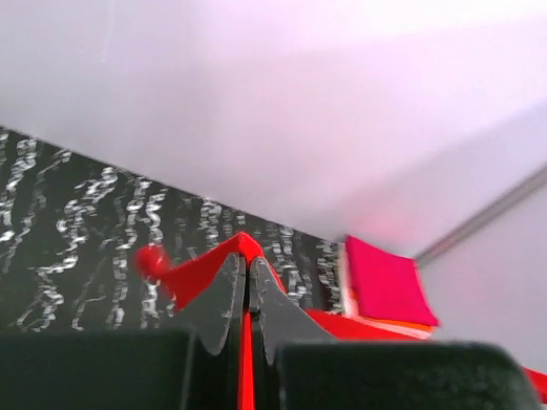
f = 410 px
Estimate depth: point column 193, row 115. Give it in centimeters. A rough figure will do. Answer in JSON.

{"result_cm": 79}

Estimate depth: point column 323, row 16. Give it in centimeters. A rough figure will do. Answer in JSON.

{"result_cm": 66}

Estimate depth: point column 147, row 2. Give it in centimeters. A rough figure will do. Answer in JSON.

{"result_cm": 62}

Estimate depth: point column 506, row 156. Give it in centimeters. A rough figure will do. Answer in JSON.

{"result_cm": 93}

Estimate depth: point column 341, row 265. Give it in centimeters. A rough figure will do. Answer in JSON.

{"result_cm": 106}

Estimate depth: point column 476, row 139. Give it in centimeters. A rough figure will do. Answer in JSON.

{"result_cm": 89}

